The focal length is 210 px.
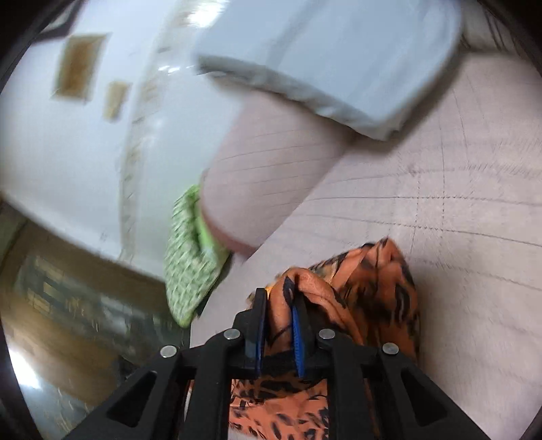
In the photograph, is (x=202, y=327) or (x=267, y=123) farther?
(x=202, y=327)

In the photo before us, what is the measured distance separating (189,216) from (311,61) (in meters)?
0.639

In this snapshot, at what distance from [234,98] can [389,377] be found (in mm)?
732

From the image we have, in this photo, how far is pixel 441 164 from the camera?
160mm

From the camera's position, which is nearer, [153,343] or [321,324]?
[321,324]

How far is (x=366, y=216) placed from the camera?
0.248 metres

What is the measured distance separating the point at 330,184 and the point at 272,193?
0.448ft

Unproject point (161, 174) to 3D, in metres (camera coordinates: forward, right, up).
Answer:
(0.770, -0.488, 0.272)

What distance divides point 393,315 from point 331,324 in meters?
0.066

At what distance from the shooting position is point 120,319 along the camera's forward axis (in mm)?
959

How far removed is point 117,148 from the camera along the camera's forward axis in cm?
64.8

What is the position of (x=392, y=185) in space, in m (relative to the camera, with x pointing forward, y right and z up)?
(0.223, 0.146, 0.065)

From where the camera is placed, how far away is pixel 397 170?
0.220 m

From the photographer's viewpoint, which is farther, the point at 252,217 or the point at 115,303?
the point at 115,303

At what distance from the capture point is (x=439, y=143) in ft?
0.540

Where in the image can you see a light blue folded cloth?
(338, 57)

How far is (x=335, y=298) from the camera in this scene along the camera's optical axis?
0.328 feet

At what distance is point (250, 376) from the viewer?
0.208 ft
